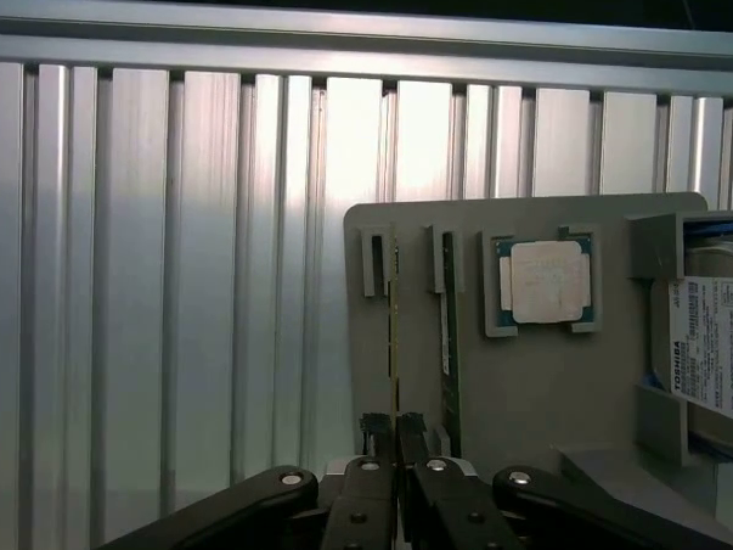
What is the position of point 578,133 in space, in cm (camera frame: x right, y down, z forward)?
(12.1, -8.1, 27.3)

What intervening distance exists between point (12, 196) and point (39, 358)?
92 mm

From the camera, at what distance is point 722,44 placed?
0.274 meters

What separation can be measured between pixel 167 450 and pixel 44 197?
0.521 ft

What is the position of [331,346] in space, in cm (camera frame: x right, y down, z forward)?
(-2.0, 4.0, 26.9)

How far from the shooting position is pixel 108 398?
0.269 meters

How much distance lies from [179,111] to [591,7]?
4.114ft

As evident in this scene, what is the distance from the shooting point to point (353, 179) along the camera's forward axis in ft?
0.888

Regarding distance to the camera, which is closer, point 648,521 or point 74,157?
point 648,521

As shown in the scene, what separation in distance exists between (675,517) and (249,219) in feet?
0.804

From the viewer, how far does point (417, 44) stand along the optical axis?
27.2 centimetres

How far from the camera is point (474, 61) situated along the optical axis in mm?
272

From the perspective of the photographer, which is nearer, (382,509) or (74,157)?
(382,509)

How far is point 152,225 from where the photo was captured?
0.880 feet

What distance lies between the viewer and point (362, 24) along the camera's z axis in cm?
26.8

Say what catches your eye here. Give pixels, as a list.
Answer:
- ram [393, 331]

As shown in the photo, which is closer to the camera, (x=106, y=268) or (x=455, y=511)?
(x=455, y=511)

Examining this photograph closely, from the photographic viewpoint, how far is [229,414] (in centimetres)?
26.9
